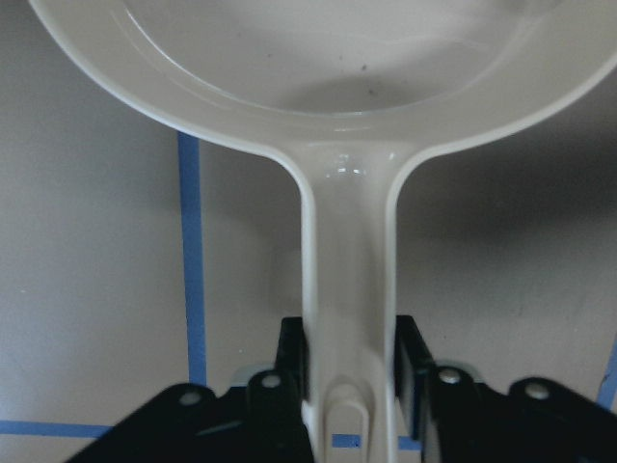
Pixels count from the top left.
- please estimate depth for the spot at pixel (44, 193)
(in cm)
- 22.0 cm
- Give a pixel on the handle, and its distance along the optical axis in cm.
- (350, 289), 16.2 cm
